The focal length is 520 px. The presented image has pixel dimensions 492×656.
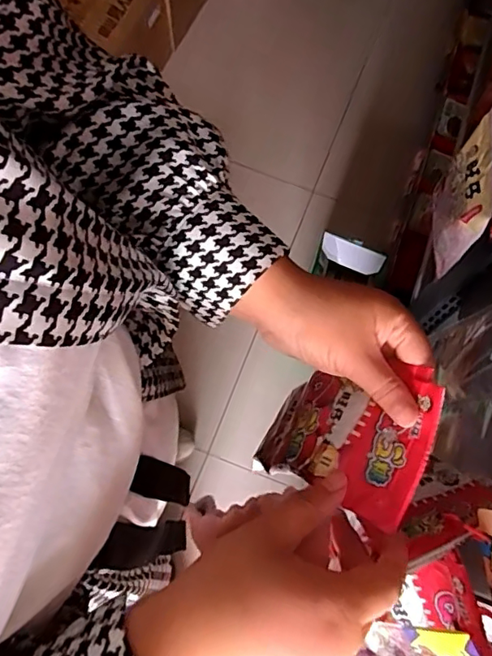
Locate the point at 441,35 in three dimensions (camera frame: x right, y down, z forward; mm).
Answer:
(641, -962, 1612)

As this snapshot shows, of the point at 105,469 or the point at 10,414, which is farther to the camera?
the point at 105,469

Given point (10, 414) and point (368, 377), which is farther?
point (368, 377)

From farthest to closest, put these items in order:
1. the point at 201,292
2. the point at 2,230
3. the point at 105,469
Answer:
the point at 201,292, the point at 105,469, the point at 2,230

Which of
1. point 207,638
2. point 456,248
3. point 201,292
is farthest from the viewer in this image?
point 456,248

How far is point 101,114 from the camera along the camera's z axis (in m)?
0.314

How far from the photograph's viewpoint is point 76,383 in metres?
0.241

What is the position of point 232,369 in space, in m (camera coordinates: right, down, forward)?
(-0.033, 0.111, 1.453)

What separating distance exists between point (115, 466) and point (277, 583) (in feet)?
0.354

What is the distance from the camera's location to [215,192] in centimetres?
33.3

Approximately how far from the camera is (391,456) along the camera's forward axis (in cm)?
32.0

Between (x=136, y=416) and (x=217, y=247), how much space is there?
0.112m

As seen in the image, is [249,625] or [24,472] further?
[249,625]

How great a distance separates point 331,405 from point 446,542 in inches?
4.19

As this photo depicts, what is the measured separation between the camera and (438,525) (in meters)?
0.335

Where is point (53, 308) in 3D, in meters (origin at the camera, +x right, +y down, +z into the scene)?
(-0.077, -0.008, 0.216)

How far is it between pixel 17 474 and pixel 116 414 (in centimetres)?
9.6

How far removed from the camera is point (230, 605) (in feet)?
0.860

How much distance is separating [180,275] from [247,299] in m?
0.048

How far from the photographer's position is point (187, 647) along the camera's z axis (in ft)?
0.834

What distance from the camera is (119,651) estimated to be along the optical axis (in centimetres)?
25.3

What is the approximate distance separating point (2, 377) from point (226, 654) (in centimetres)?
16.2

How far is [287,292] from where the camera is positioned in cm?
32.5
